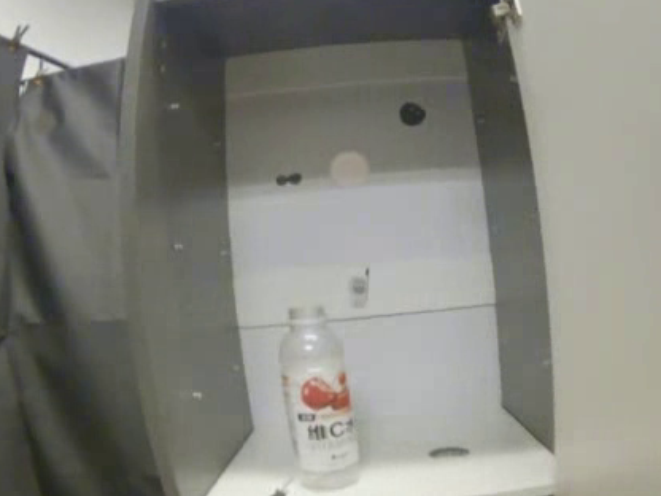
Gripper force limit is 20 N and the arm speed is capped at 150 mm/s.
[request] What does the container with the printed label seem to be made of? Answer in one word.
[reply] plastic
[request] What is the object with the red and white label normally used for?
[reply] holding a drink
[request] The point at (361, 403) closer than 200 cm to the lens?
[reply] Yes.
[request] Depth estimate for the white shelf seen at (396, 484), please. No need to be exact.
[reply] 58 cm.
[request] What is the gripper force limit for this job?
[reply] 20 N
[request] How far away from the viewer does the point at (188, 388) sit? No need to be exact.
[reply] 62 cm.
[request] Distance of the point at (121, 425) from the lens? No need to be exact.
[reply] 124 cm.
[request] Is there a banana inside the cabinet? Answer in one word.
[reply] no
